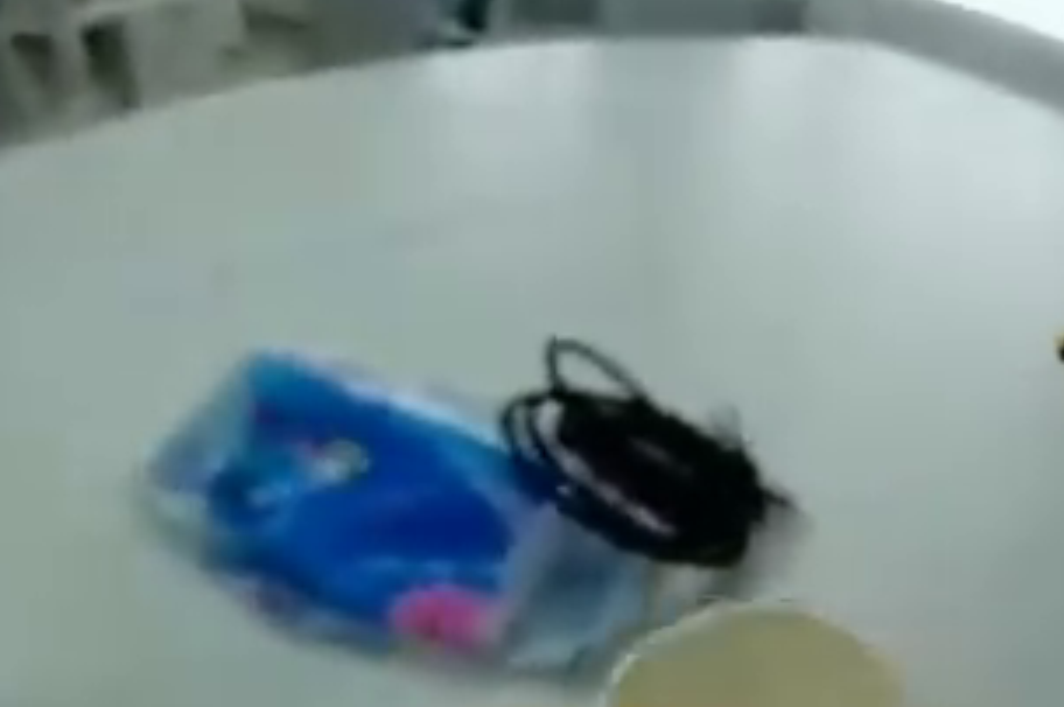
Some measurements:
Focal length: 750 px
The camera is separated from the blue packet at [365, 509] by 26 centimeters.
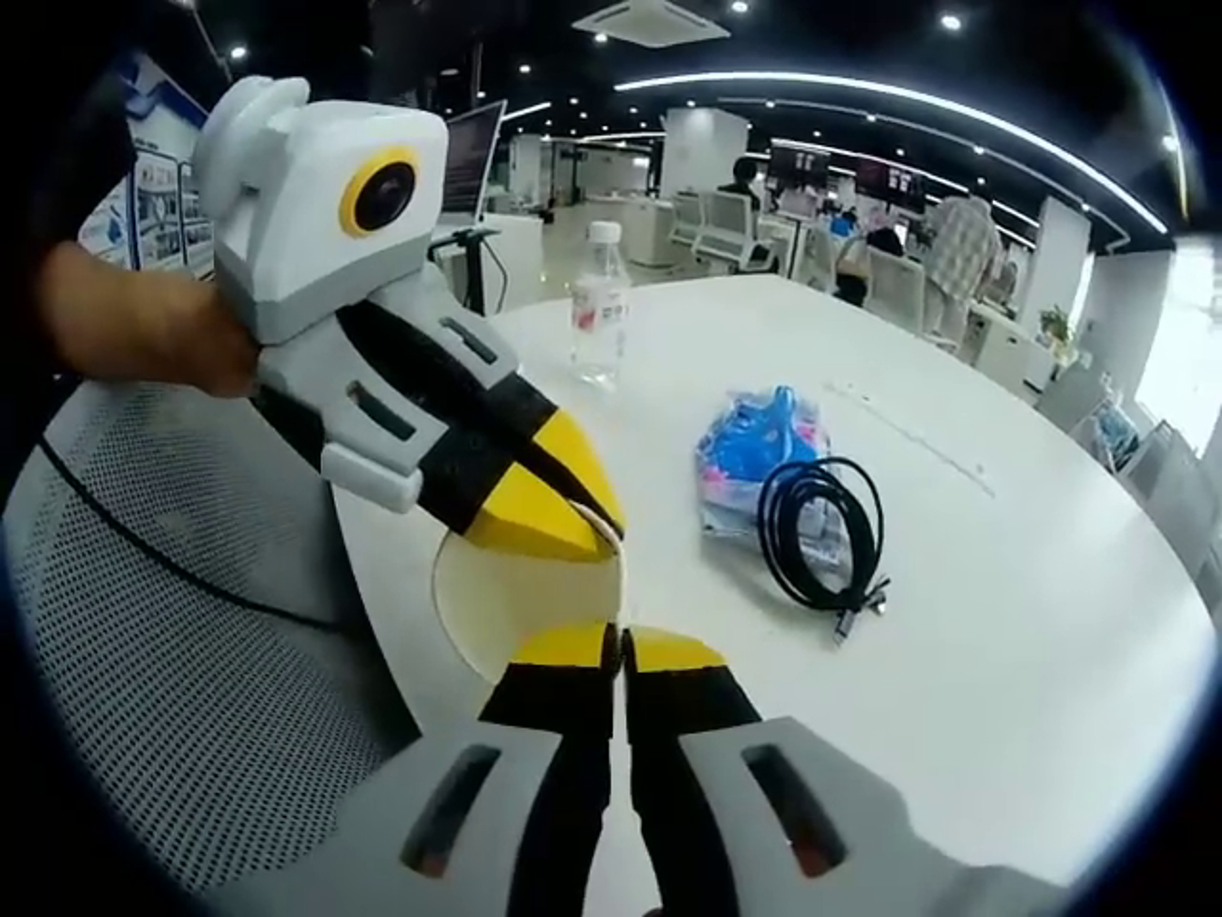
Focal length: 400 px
The camera is separated from the bottle at [600, 287] by 38 centimeters.
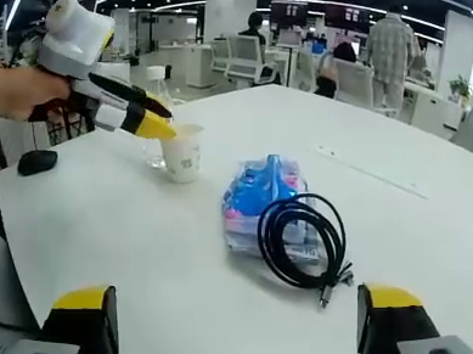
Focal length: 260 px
The camera is separated from the black mouse at [40, 159] by 41 centimeters.
